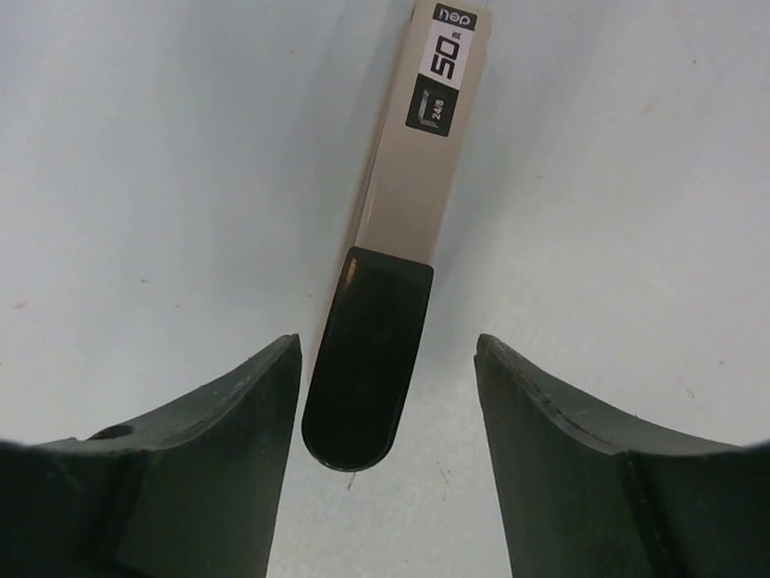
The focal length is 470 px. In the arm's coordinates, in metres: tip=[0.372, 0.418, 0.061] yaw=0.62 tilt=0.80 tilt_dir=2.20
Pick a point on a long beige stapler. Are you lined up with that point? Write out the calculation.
Long beige stapler: pixel (409, 181)
Where the gripper would land if it went straight down: (386, 345)
Offset right in the picture ≈ 0.007 m
Offset up in the picture ≈ 0.051 m
Picture right, in the arm's axes = (cos(yaw), sin(yaw)) = (cos(0.62), sin(0.62)) = (0.814, 0.581)
Picture up, in the arm's axes = (-sin(yaw), cos(yaw)) = (-0.581, 0.814)
Move = offset right × picture right + offset up × picture up = 0.007 × (0.814, 0.581) + 0.051 × (-0.581, 0.814) = (-0.024, 0.046) m
Target = tip + move = (0.372, 0.418) + (-0.024, 0.046) = (0.348, 0.464) m
Length of the move = √((-0.024)² + 0.046²) = 0.052 m
Lined up (within 0.02 m)? 0.052 ≥ 0.02, so no
